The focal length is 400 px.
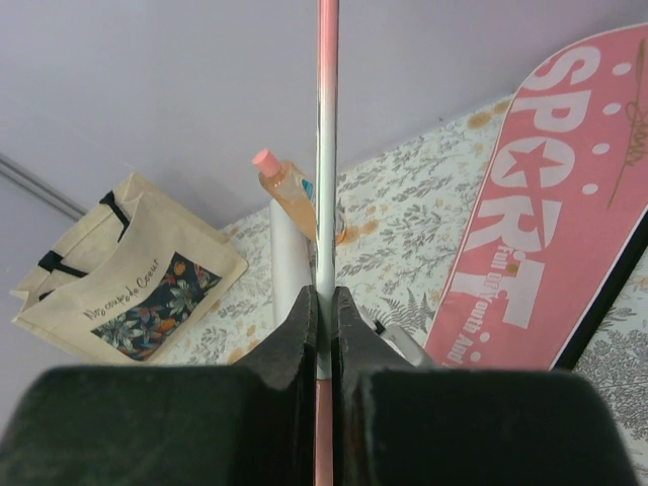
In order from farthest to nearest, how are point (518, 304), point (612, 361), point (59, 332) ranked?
point (59, 332) → point (518, 304) → point (612, 361)

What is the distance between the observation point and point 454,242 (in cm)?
55.6

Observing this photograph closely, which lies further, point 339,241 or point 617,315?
point 339,241

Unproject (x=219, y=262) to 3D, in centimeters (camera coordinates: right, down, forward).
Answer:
(-21.4, 3.0, 77.9)

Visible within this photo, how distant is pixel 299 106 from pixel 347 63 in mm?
118

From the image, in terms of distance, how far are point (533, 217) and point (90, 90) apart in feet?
2.468

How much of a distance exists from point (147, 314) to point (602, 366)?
67.5cm

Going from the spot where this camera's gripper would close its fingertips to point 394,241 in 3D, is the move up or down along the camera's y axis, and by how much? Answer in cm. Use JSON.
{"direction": "up", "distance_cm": 2.9}

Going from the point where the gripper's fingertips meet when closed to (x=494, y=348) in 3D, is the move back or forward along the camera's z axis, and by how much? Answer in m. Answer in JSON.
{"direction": "forward", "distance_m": 0.274}

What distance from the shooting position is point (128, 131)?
2.524 feet

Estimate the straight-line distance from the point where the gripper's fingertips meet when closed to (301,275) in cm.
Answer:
49.0

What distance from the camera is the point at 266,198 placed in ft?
2.958

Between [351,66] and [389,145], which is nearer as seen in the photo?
[351,66]

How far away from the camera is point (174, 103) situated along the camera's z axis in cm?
71.7

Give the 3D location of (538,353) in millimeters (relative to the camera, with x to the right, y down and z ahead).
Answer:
(212, 108, 397)

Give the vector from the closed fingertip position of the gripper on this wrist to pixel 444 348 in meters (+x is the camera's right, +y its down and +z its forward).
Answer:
(0.136, 0.097, 0.306)

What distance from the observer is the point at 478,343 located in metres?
0.436

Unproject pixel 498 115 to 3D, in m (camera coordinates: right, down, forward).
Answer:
(0.280, -0.216, 0.646)

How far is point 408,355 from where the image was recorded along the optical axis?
255 millimetres

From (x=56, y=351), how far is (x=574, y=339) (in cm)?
93.5

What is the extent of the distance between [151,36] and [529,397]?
0.748 metres

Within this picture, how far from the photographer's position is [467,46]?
0.618 m

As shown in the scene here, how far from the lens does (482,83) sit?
666 millimetres

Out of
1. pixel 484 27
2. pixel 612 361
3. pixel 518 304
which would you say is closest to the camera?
pixel 612 361

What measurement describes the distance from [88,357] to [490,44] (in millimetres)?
883

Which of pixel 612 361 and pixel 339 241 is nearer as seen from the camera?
pixel 612 361

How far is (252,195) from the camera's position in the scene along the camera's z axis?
896 mm
